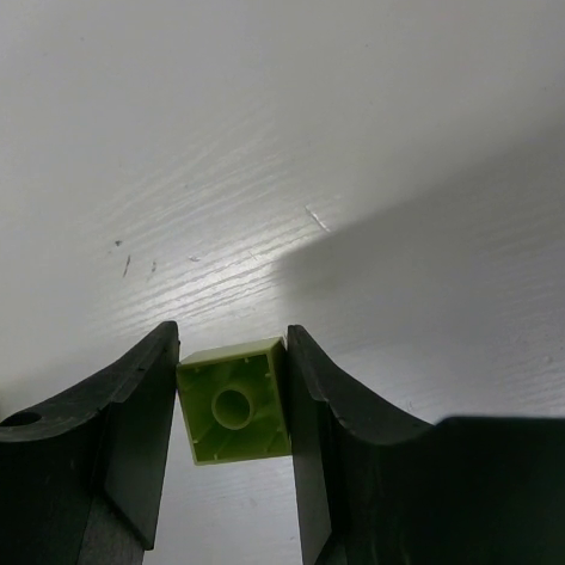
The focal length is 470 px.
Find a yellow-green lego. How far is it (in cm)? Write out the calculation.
Pixel: (228, 386)
Edges: (182, 409), (279, 396)
Apparent size = √((279 - 182)² + (409 - 396)²) = 98 px
Physical size ≈ 2.9 cm
Distance = focal length · physical size / apparent size = 470 · 2.9 / 98 = 13.9 cm
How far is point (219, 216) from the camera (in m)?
0.202
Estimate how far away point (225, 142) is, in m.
0.195
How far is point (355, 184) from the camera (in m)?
0.181
